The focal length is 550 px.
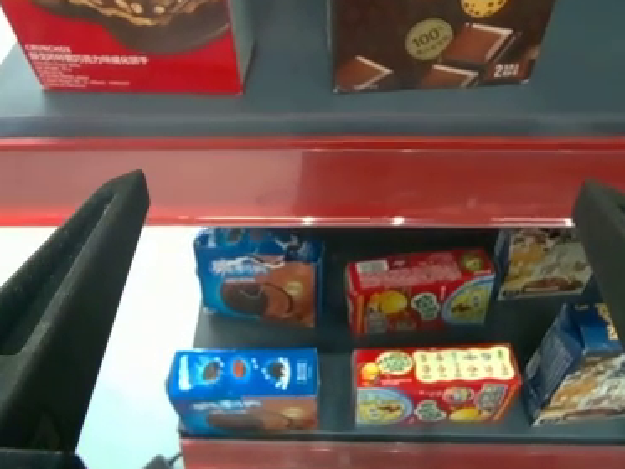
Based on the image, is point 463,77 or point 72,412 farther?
point 463,77

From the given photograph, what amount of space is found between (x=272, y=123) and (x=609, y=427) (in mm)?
478

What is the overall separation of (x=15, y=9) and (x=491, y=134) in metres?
0.201

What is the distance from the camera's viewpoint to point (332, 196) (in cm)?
23.7

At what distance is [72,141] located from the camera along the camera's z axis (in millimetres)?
235

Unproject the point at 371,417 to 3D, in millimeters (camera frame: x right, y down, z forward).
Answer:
(56, 175, 523)

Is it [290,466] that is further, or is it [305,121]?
[290,466]

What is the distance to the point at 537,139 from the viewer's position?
227mm

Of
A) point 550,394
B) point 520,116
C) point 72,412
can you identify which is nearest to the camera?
point 72,412

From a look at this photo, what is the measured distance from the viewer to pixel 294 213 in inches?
9.51

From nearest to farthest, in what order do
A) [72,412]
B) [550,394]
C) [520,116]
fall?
1. [72,412]
2. [520,116]
3. [550,394]

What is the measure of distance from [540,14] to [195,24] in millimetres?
138

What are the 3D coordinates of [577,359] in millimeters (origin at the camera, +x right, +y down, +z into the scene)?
(214, 101, 441)

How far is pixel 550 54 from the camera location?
0.257 m

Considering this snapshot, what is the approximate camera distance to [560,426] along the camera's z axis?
0.526 metres

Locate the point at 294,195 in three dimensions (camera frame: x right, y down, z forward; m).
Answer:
(-0.008, -0.017, 0.238)

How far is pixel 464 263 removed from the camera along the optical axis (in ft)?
1.807

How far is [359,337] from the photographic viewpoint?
0.598m

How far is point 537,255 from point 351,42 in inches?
17.11

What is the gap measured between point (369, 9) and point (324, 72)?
47 millimetres

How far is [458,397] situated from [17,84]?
42.5cm

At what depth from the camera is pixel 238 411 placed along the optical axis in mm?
497

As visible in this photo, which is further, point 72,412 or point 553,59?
point 553,59
